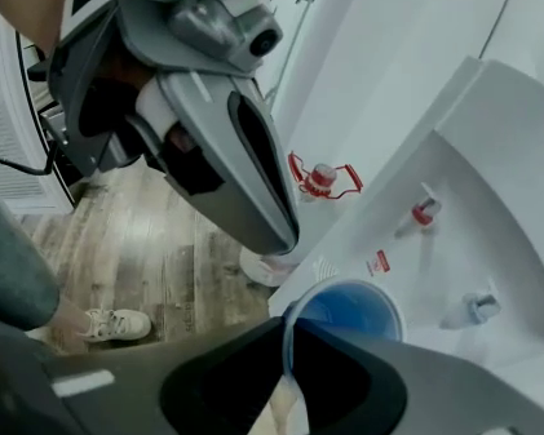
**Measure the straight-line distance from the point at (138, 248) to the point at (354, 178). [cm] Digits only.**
82.7

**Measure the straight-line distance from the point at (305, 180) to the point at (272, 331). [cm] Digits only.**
44.3

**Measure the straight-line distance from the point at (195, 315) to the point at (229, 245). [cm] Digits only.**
31.7

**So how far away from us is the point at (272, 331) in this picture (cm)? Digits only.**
8.6

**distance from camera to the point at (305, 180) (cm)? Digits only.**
49.3

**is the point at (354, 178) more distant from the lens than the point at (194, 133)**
Yes

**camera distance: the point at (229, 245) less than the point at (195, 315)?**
No

